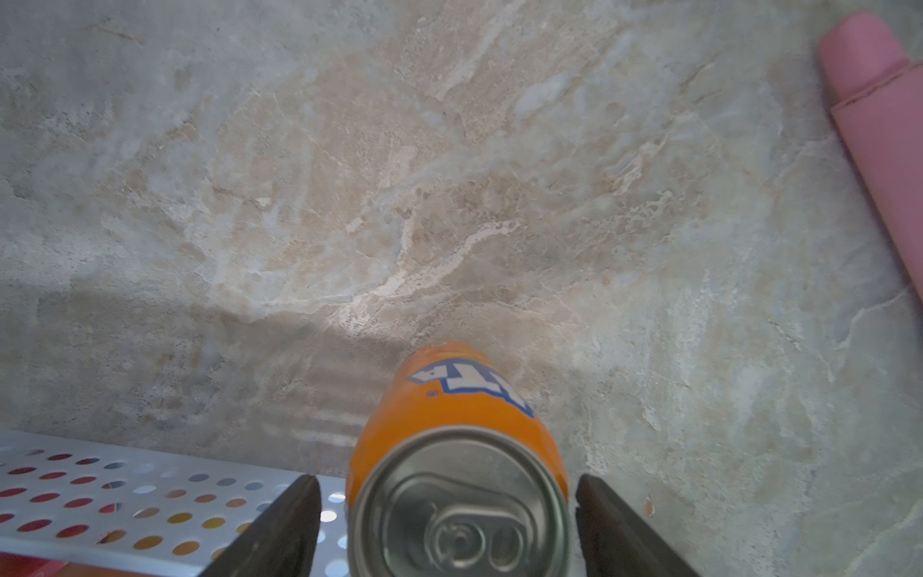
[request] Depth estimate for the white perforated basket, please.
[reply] approximately 14.3 cm
